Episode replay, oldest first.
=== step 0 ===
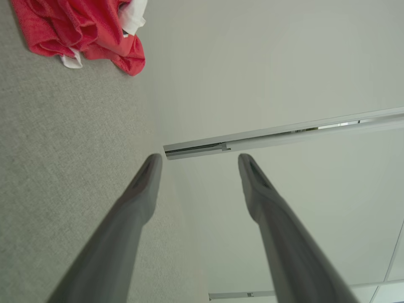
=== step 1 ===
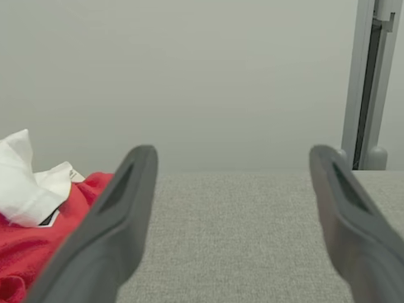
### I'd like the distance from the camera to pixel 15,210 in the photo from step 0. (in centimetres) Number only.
13.8

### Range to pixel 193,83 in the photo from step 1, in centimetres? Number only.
76.5

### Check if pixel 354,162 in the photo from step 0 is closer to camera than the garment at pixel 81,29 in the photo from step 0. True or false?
False

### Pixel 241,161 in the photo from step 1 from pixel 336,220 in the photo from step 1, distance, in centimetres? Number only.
74.2

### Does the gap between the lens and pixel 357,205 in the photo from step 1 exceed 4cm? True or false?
True

